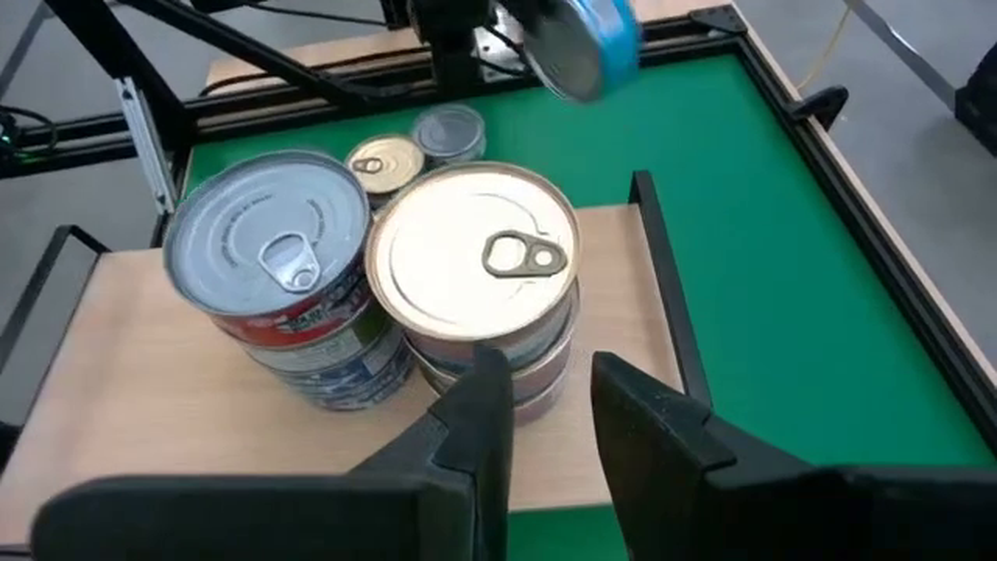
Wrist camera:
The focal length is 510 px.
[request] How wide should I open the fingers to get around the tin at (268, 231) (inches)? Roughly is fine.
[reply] Just about 3 inches.
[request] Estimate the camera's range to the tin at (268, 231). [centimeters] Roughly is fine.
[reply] I'd say 21 centimeters.
